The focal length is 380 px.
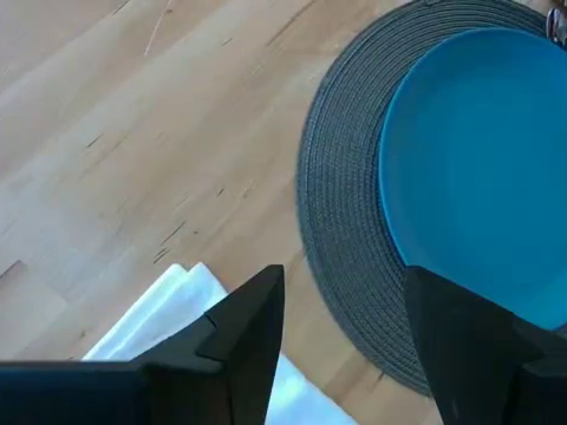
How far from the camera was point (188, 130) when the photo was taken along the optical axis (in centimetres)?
29.2

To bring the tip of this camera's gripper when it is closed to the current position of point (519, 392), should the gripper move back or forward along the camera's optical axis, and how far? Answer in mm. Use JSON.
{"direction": "back", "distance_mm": 54}

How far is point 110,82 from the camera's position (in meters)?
0.283

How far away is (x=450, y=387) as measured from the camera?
7.5 cm

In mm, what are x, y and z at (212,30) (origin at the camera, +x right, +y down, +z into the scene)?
(-55, -142, 301)

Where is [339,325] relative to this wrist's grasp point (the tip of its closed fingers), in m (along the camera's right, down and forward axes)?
(0.028, 0.071, 0.196)

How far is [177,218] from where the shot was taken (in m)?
0.287

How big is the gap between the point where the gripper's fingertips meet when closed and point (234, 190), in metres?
0.199

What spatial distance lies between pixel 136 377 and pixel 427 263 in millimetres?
314

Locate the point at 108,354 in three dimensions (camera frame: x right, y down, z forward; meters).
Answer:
(-0.120, 0.098, 0.268)

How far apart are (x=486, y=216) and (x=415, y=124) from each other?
0.108 meters

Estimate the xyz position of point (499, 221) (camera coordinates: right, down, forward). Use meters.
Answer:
(0.200, 0.008, 0.340)

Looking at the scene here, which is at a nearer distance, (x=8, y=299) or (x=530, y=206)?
(x=8, y=299)

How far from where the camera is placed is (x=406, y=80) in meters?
0.315

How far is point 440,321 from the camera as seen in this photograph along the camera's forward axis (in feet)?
0.259

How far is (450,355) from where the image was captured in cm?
7.5

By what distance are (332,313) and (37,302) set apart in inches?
8.21

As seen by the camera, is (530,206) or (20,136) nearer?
(20,136)

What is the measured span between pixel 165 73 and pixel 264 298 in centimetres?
25.8

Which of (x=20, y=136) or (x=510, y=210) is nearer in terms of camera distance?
(x=20, y=136)

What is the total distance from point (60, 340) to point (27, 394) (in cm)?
27.3

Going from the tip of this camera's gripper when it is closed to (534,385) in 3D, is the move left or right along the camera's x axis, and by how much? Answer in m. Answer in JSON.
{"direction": "right", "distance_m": 0.018}

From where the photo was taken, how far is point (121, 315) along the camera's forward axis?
0.898 feet

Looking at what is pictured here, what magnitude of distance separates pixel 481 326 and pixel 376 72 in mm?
301

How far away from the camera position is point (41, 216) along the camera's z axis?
0.268 m
